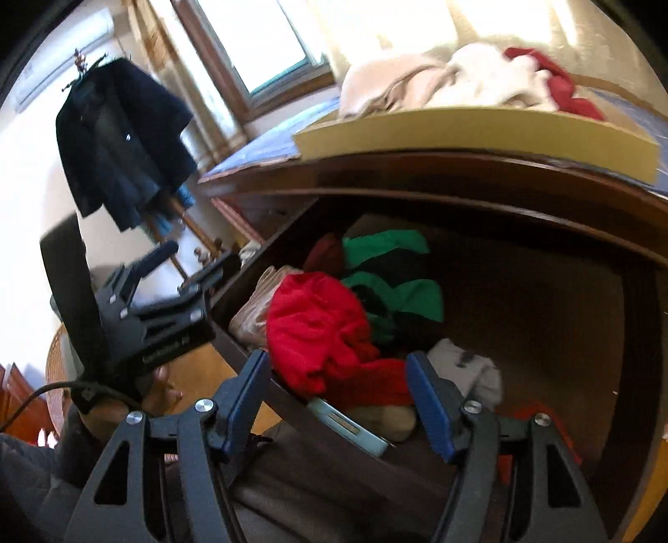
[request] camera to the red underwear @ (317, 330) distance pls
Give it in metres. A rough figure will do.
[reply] About 0.16 metres
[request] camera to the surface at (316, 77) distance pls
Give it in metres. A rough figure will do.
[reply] About 0.73 metres
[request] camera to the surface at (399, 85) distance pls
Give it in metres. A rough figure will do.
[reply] About 0.15 metres
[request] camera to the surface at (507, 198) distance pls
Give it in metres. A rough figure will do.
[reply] About 0.14 metres
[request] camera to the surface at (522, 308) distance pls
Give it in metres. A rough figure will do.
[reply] About 0.21 metres
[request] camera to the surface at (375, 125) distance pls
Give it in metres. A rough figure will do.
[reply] About 0.16 metres
